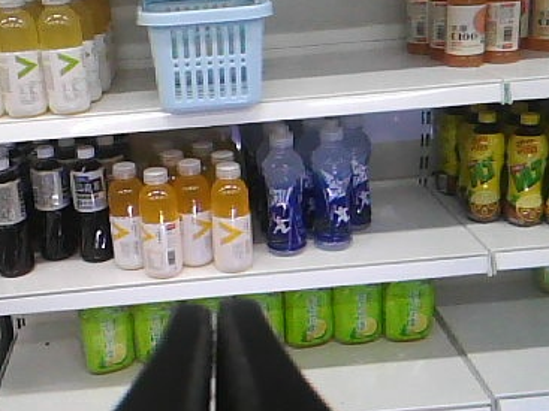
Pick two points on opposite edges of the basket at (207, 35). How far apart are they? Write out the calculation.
True size ≈ 16.2 cm
Edges: (150, 40), (262, 31)
Apparent size = √((262 − 150)² + (40 − 31)²) = 112 px
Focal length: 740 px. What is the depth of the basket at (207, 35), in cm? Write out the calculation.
Depth = focal length × true size / apparent size = 740 × 16.2 / 112 = 107.0 cm
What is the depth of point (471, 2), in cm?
121.9
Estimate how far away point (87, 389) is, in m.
1.390
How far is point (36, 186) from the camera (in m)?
1.296
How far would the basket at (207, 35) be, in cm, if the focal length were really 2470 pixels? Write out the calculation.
Depth = focal length × true size / apparent size = 2470 × 16.2 / 112 = 357.3 cm
